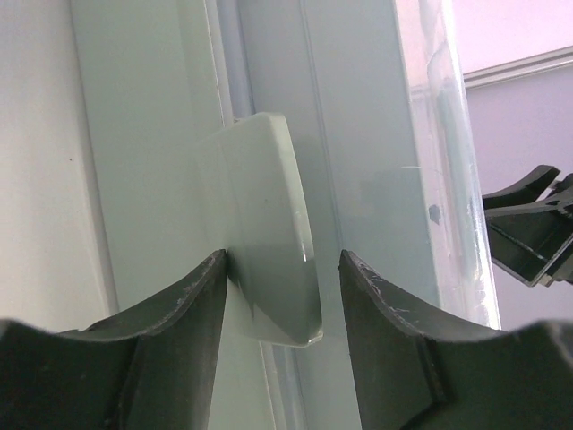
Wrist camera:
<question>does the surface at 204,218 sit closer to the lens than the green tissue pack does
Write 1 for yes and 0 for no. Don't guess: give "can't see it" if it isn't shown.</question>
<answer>can't see it</answer>
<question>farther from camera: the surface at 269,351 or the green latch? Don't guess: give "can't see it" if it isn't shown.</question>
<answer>the surface at 269,351</answer>
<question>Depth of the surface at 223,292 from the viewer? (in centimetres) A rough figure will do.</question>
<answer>around 13 cm</answer>
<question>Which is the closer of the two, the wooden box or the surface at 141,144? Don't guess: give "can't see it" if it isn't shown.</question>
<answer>can't see it</answer>
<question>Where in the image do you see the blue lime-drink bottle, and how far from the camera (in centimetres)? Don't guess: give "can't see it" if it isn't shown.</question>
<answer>can't see it</answer>
